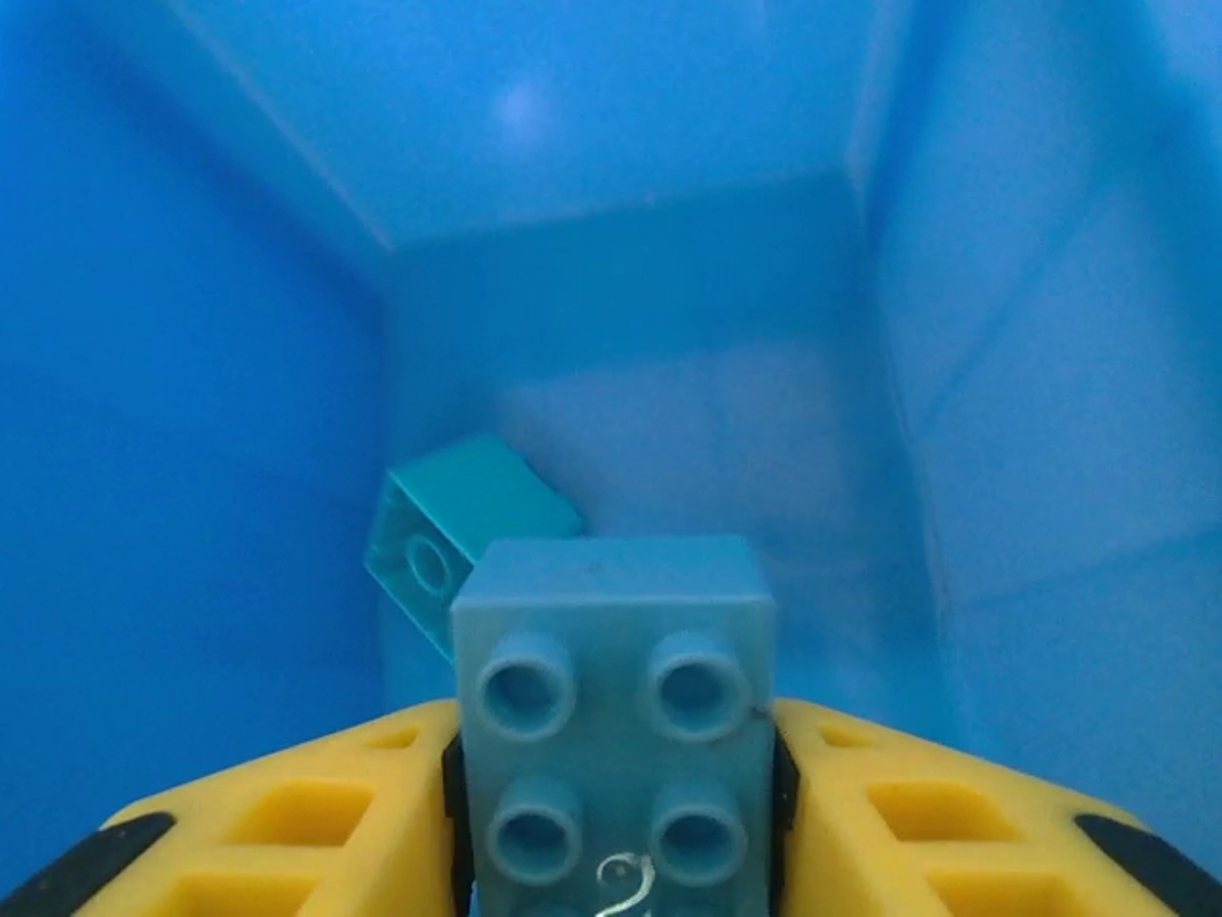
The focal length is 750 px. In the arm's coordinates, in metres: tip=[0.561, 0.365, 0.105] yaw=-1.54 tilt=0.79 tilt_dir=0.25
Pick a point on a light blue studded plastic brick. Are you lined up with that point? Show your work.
Light blue studded plastic brick: at (611, 631)
Spot straight below the gripper: (621, 733)
Offset right in the image: about 0.004 m
Offset up in the image: about 0.011 m
Image right, in the arm's axes = (cos(yaw), sin(yaw)) = (cos(-1.54), sin(-1.54)) = (0.031, -1.000)
Image up, in the arm's axes = (-sin(yaw), cos(yaw)) = (1.000, 0.031)
Move = offset right * image right + offset up * image up = 0.004 * (0.031, -1.000) + 0.011 * (1.000, 0.031) = (0.011, -0.004) m
Target = tip + move = (0.561, 0.365) + (0.011, -0.004) = (0.572, 0.361) m
Length of the move = sqrt(0.011^2 + (-0.004)^2) = 0.012 m
Lined up (within 0.02 m)? 0.012 < 0.02, so yes
